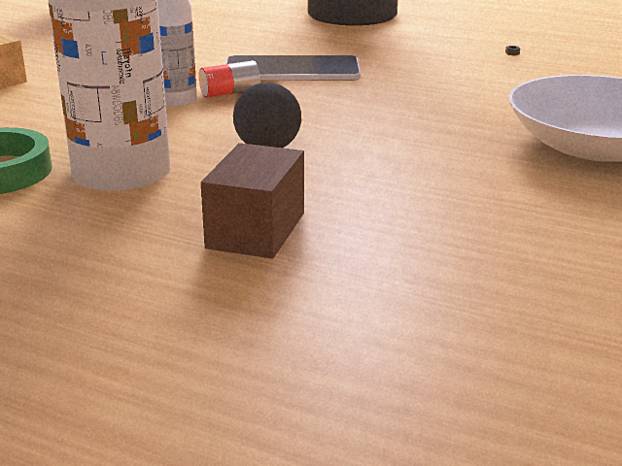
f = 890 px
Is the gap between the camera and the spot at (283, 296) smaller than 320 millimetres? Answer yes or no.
No
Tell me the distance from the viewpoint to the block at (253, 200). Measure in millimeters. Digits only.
643
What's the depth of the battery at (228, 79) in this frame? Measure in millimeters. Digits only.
969
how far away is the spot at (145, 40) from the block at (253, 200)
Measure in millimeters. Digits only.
182
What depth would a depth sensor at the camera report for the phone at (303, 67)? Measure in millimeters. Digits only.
1052
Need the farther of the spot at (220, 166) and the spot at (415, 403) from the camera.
spot at (220, 166)
